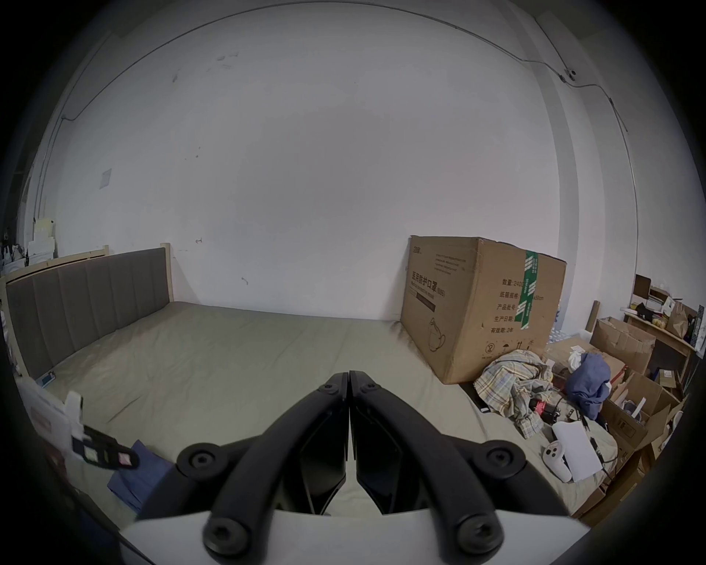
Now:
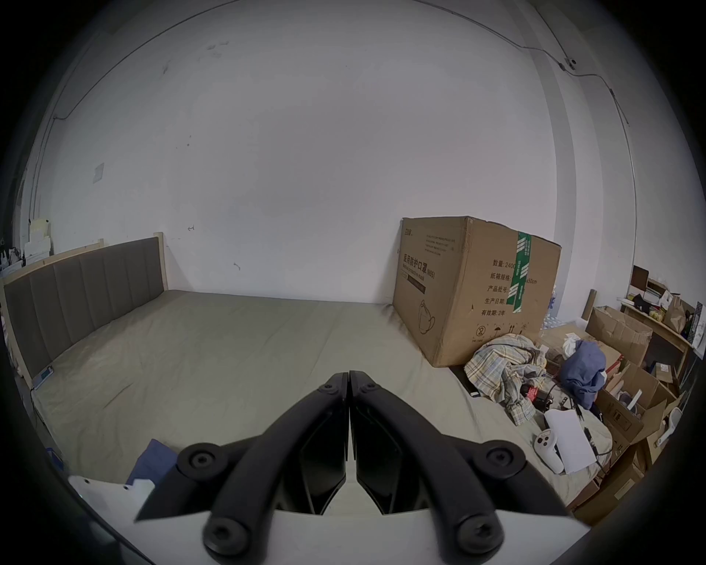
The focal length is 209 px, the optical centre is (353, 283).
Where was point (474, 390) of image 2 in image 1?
[484, 405]
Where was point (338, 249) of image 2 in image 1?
[347, 266]
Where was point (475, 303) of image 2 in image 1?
[485, 321]
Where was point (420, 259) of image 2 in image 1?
[429, 277]
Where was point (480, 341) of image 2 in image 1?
[489, 357]
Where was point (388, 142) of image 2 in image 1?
[396, 160]
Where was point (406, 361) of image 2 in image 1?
[416, 378]
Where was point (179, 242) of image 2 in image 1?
[186, 254]
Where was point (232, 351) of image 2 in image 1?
[242, 368]
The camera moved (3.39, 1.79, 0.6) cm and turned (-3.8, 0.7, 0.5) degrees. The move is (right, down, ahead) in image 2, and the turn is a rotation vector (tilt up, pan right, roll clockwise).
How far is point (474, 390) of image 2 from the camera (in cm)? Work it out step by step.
In image 1: (484, 405)
Lens distortion: too large to triangulate
Depth by eye ≈ 51.6 cm
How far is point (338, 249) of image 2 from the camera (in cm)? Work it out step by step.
In image 1: (347, 266)
Lens distortion: small
With the camera's turn undone = (347, 266) rotated by (3.8, -0.7, -0.5) degrees = (344, 252)
Parallax in x = 344 − 338 = 6 px, too small to triangulate
Depth by eye ≈ 112.1 cm
